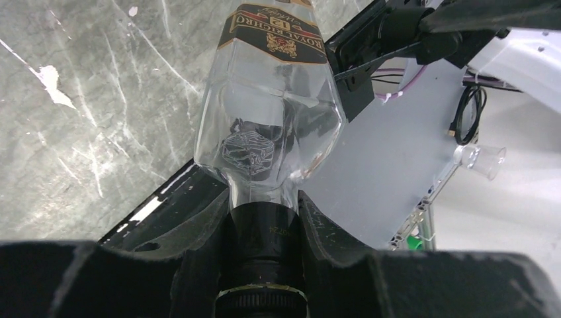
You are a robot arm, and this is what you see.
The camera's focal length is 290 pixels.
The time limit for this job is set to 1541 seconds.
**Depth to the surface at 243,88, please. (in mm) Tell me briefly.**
Close to 121 millimeters.

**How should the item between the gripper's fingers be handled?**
It should be gripped firmly but gently and set down slowly, as it may break if dropped.

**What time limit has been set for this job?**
1541 seconds

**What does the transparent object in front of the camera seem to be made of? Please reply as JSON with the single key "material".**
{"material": "glass"}

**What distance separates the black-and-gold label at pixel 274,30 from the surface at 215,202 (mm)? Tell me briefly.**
~97 millimeters

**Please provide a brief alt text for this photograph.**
Gripper holding a labelled bottle

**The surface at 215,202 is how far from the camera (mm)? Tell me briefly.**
I'd estimate 119 millimeters.

